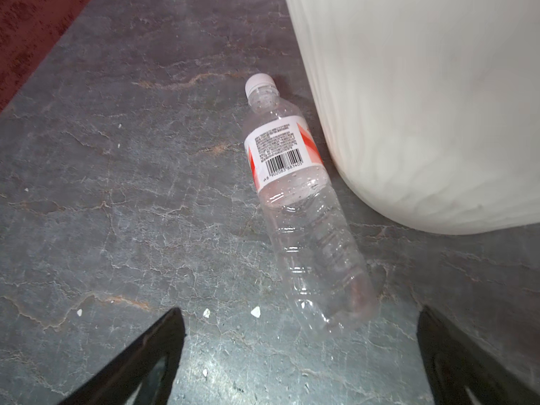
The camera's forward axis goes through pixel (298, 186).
From the gripper camera's point of view, where exactly is the barcode? Please answer with x, y, z in centimetres using the axes x right, y down, z forward.
Answer:
(-1.0, -1.5, 18.9)
